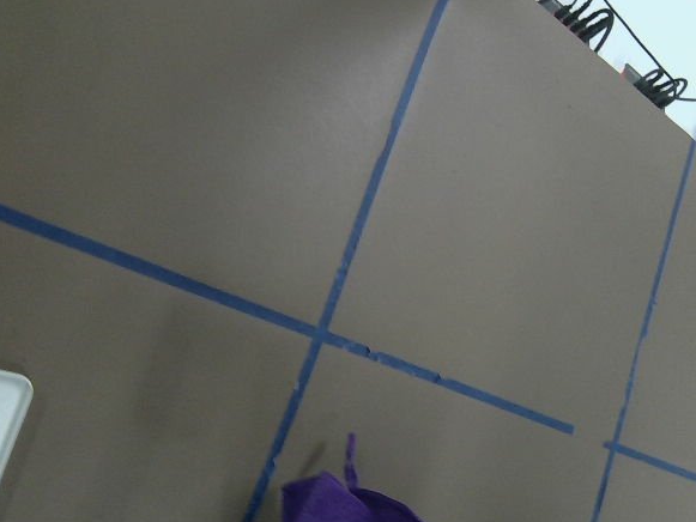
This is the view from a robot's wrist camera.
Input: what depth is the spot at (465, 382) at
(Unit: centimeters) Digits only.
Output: 52.1
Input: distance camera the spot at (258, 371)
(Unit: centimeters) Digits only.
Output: 42.7
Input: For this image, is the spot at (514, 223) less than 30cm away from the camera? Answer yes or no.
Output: No
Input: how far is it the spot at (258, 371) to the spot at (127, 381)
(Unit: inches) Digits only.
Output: 3.7
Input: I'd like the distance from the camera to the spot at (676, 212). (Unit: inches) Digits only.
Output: 26.8
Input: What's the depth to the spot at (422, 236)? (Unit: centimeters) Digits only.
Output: 50.1
